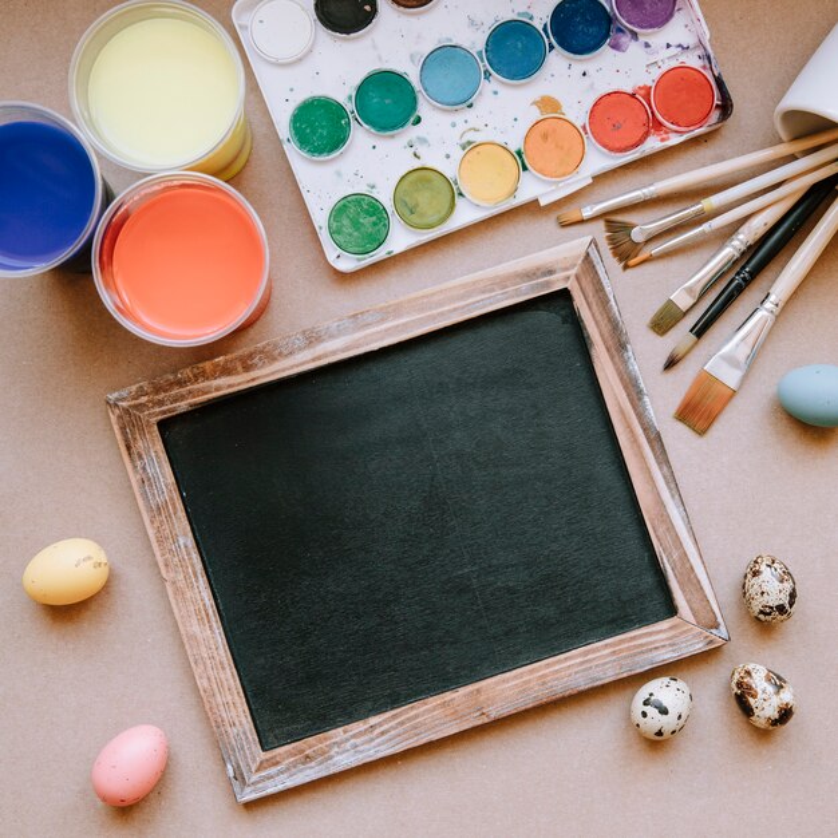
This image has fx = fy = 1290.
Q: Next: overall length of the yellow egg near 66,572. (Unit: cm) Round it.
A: approximately 4cm
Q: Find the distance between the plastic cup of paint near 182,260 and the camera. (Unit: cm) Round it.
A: approximately 60cm
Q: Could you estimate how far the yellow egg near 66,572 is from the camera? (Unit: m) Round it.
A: approximately 0.62m
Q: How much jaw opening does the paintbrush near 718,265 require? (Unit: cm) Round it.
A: approximately 1cm
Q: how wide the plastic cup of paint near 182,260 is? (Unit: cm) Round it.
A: approximately 8cm
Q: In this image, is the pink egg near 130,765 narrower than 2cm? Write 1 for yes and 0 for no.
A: 0
